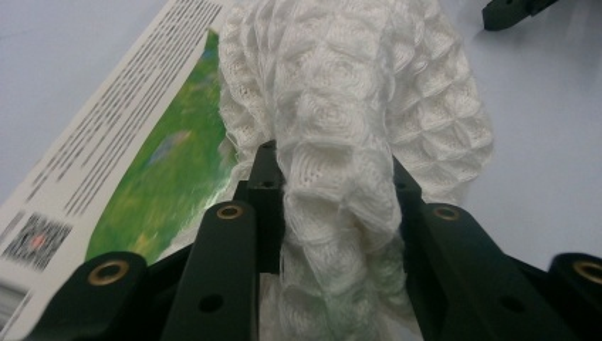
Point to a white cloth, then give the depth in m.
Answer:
(355, 112), 0.071 m

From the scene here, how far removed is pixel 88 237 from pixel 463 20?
0.215 meters

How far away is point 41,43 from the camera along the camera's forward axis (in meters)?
0.146

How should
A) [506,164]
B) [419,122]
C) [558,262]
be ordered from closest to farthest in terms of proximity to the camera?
1. [558,262]
2. [419,122]
3. [506,164]

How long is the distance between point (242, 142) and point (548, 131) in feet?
0.506

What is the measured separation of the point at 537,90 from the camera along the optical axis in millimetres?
165

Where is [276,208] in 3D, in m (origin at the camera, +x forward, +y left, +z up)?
(0.078, 0.006, -0.009)

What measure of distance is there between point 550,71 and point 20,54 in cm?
27.1

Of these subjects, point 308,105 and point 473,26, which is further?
point 473,26

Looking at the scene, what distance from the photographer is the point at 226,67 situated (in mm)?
111

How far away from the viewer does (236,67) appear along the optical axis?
111 mm

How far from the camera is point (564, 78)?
170mm

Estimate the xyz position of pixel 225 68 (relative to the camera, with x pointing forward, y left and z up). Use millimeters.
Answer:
(111, 28, 37)

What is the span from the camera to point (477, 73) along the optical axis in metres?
0.166

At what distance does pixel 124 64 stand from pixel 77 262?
0.082 m

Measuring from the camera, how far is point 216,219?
7.1cm

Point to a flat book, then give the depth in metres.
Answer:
(142, 176), 0.111 metres

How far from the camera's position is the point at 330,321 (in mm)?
72

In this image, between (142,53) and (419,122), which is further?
(142,53)
